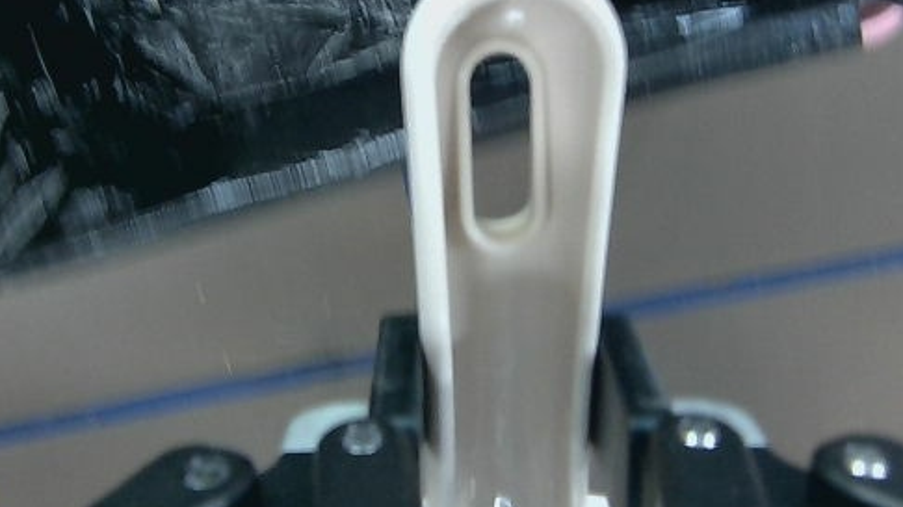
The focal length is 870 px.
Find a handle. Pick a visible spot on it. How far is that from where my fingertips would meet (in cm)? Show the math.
Where the fingertips would meet: pixel (508, 349), depth ≈ 15.9 cm
Handle: pixel (511, 285), depth ≈ 15.5 cm
Ahead = object depth − fingertip depth = 15.5 − 15.9 = -0.4 cm
Right of the fingertips ≈ 0.0 cm
Down from the fingertips ≈ -1.2 cm
Distance = √(ahead² + right² + down²) = √((-0.4)² + 0.0² + (-1.2)²) = 1.3 cm
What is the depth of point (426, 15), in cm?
12.7
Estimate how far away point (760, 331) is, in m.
0.41
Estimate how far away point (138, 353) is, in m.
0.40
